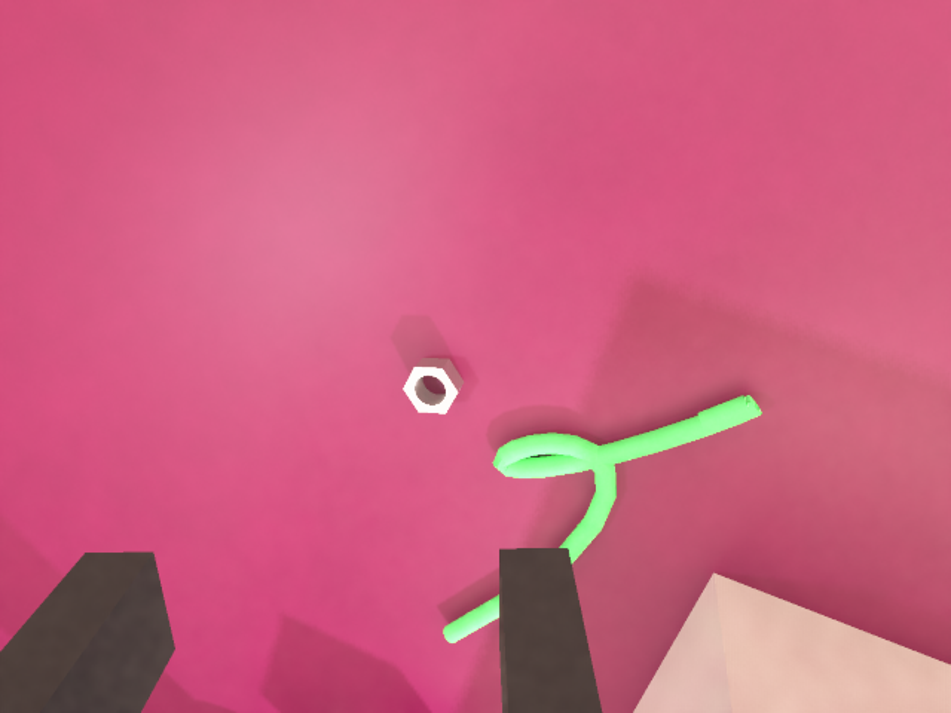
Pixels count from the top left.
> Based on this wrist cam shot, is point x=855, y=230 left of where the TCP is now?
no
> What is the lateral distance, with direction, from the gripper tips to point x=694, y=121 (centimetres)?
right: 8.3 centimetres
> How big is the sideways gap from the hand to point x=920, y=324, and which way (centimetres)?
right: 14.7 centimetres
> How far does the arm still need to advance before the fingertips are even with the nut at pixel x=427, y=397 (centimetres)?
approximately 10.7 centimetres
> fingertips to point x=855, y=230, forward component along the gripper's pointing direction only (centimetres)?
approximately 8.3 centimetres
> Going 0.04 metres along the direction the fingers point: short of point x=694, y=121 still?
yes
